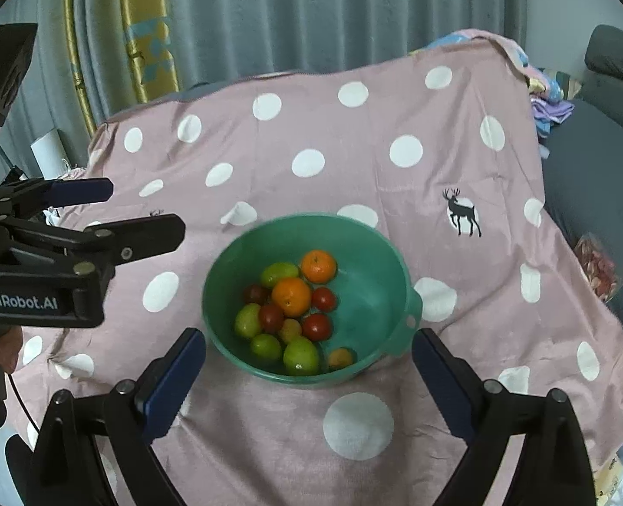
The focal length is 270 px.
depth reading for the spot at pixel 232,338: 25.6cm
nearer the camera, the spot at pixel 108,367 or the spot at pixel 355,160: The spot at pixel 108,367
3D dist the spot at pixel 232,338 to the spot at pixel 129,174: 61.6cm
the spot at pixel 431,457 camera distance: 17.6cm
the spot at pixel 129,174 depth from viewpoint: 58.8cm
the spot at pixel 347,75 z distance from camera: 51.0cm
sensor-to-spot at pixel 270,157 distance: 54.5cm
